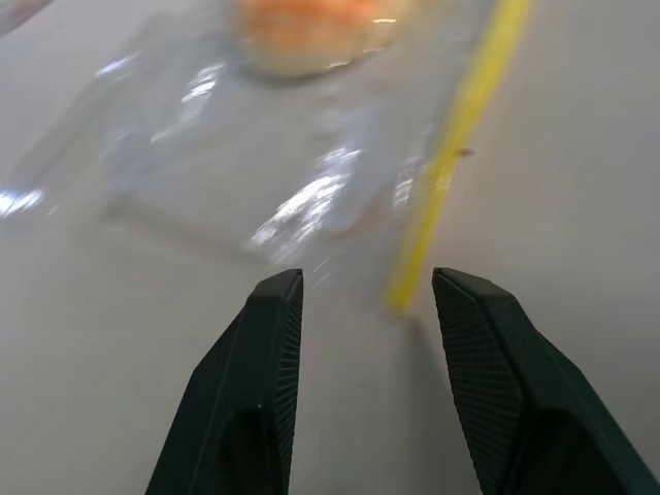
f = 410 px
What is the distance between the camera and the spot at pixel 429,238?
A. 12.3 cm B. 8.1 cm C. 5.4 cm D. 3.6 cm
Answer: A. 12.3 cm
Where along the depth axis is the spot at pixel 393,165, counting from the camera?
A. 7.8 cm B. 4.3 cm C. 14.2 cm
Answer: C. 14.2 cm
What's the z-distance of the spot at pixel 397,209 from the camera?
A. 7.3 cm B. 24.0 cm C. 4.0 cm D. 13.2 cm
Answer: D. 13.2 cm
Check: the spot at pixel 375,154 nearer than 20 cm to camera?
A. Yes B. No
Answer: A. Yes
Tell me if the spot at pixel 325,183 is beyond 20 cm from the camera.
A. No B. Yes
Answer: A. No
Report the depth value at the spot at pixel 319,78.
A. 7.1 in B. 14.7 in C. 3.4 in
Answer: A. 7.1 in
